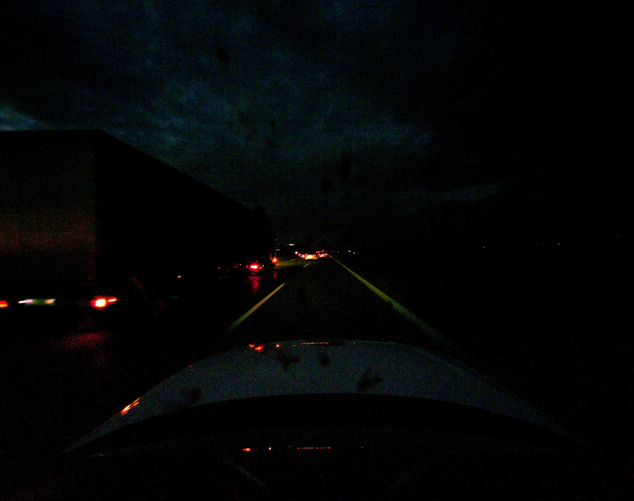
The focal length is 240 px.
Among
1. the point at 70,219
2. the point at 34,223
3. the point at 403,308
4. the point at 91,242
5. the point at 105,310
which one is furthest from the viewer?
the point at 403,308

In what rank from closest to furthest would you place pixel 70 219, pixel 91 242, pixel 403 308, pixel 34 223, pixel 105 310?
pixel 34 223 < pixel 70 219 < pixel 91 242 < pixel 105 310 < pixel 403 308

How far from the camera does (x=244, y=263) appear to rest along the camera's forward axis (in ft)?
46.7

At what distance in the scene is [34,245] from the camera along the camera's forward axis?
3.58m

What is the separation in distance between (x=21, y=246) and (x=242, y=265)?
10559mm

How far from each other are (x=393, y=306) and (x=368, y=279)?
5.75m

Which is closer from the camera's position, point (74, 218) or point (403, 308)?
point (74, 218)

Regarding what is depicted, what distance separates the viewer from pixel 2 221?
3238mm

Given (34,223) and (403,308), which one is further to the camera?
(403,308)

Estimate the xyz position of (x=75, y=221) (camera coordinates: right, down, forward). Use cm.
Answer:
(-433, -48, 417)

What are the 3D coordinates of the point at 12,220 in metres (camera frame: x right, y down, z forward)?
(-4.31, -0.39, 3.31)

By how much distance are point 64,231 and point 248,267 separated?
10067mm

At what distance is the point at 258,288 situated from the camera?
9772mm

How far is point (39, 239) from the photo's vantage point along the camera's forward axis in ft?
11.9

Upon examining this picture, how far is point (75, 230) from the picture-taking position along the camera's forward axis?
4.19 m

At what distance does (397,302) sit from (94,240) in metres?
7.01

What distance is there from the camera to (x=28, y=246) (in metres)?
3.50

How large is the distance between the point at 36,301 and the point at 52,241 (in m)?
0.93

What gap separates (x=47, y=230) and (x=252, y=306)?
4.10 meters

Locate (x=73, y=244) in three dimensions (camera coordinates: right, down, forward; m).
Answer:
(-4.31, -0.07, 4.13)

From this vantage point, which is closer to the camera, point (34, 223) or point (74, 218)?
point (34, 223)

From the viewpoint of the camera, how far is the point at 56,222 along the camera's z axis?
3.85 meters

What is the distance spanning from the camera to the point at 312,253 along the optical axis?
35051 mm
